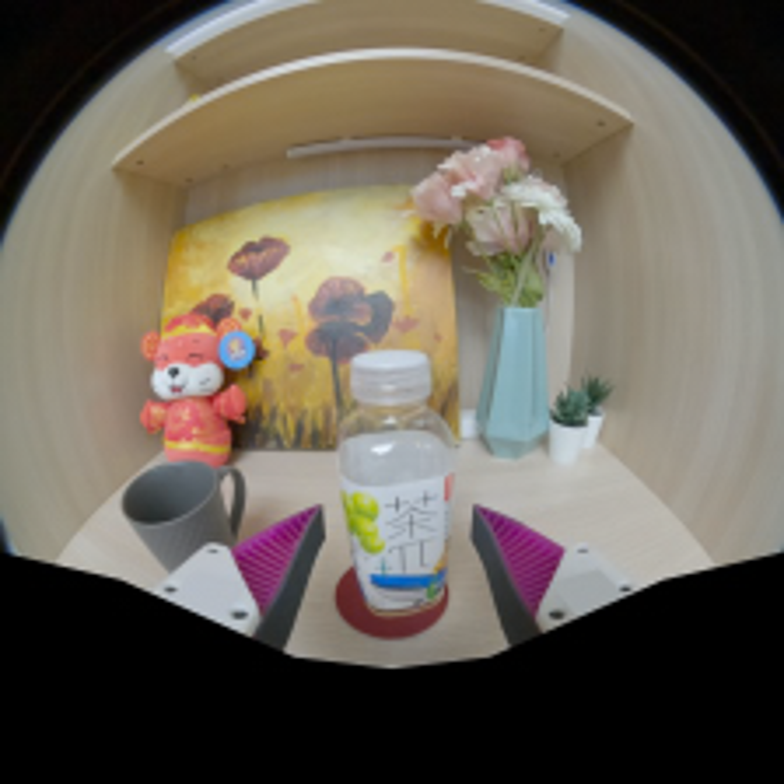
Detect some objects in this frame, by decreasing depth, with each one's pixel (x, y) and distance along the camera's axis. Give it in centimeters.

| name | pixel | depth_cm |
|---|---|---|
| yellow flower painting | [320, 281] | 40.8 |
| small potted succulent | [593, 386] | 38.7 |
| small potted succulent | [568, 414] | 36.6 |
| light blue vase | [512, 414] | 36.2 |
| red plush toy | [194, 355] | 33.7 |
| pink and white flower | [498, 225] | 30.5 |
| pink and white flower | [435, 201] | 30.0 |
| pink and white flower | [533, 194] | 26.7 |
| pink and white flower | [470, 173] | 25.9 |
| pink and white flower | [512, 155] | 24.9 |
| gray mug | [176, 509] | 19.8 |
| red round coaster | [355, 610] | 18.4 |
| clear plastic bottle | [397, 456] | 14.1 |

